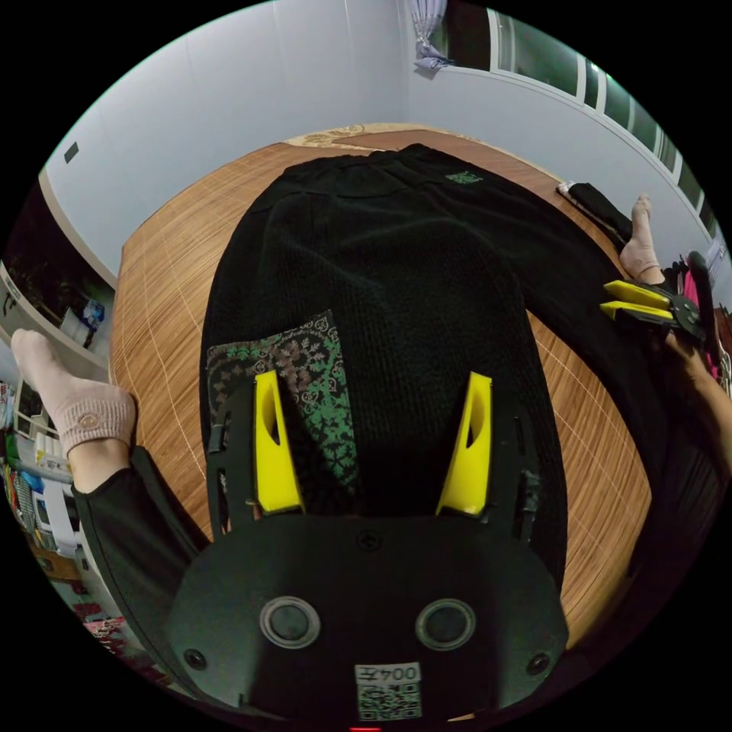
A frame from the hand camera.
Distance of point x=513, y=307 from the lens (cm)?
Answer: Approximately 23.8cm.
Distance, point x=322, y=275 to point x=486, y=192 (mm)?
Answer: My estimate is 443mm.
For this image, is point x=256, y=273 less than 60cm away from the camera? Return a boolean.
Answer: True
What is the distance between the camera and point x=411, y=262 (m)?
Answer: That's 0.260m.
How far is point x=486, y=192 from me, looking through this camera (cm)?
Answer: It's roughly 34.2cm from the lens.
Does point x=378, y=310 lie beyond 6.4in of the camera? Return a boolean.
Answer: True
